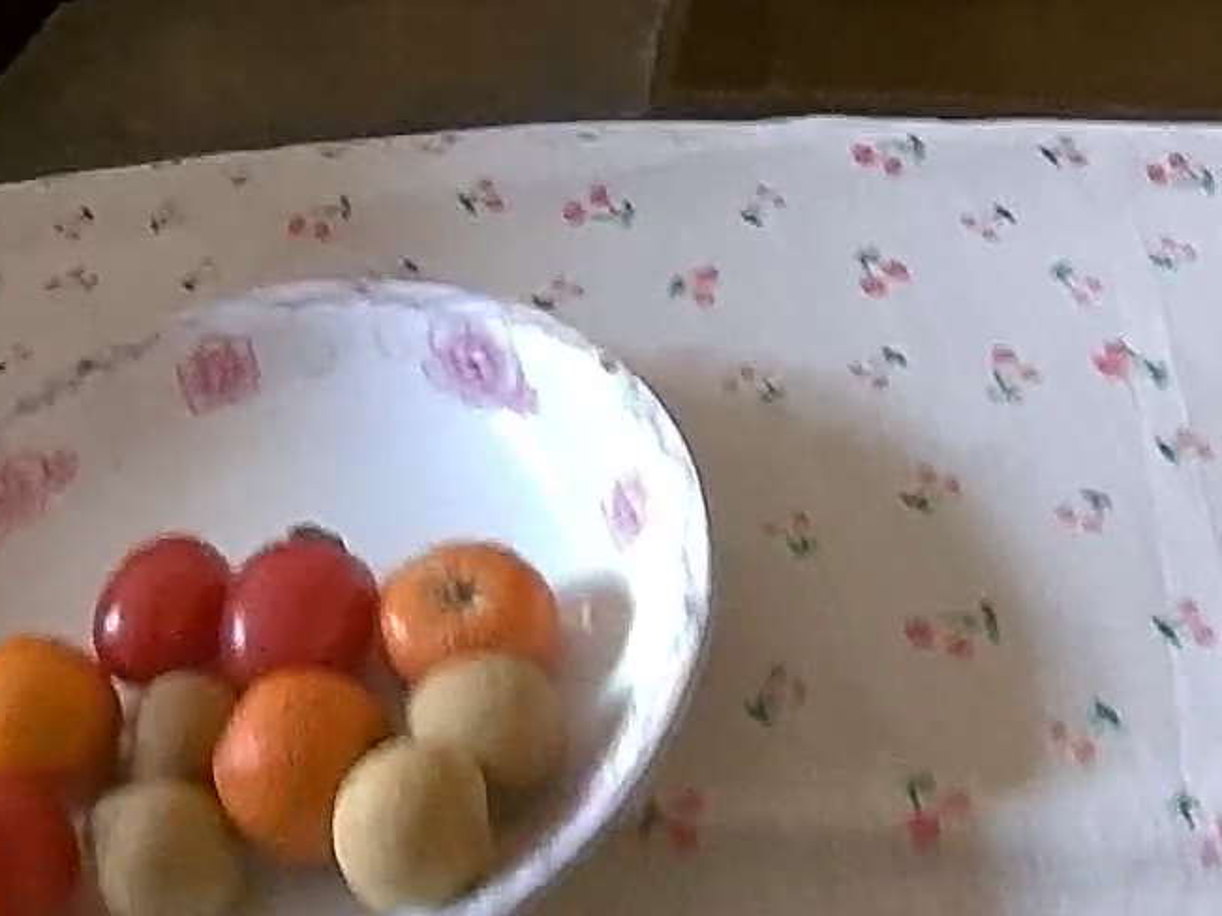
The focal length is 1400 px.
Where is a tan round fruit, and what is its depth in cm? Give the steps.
Location: (410, 815)
Edges: (399, 738), (421, 907)
Apparent size = sqrt((421 - 399)^2 + (907 - 738)^2) = 170 px
Physical size ≈ 2.8 cm
Depth = focal length * physical size / apparent size = 1400 * 2.8 / 170 = 23.1 cm
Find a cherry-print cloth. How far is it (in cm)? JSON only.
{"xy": [1172, 697], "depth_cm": 24.4}
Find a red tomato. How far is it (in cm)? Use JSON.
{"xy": [160, 603], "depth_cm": 27.5}
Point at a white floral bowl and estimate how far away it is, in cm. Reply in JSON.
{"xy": [400, 417], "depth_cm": 31.8}
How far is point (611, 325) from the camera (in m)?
0.344
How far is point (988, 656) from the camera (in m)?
0.261
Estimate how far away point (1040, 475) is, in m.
0.283
